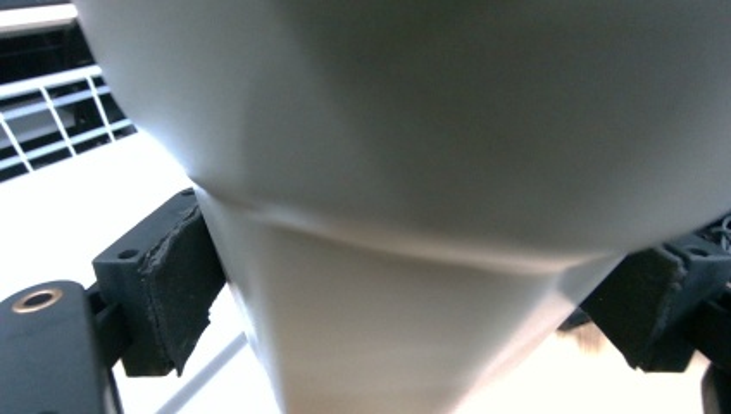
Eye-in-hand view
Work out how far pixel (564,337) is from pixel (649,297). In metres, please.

My estimate is 0.364 m.

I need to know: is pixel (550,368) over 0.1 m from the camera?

Yes.

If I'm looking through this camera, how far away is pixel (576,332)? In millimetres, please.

It's 386 mm away.

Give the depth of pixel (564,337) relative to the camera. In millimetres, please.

Pixel (564,337) sits about 381 mm away.

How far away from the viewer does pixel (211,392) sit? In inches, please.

Approximately 12.1 in.

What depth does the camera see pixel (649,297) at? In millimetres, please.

About 70 mm.

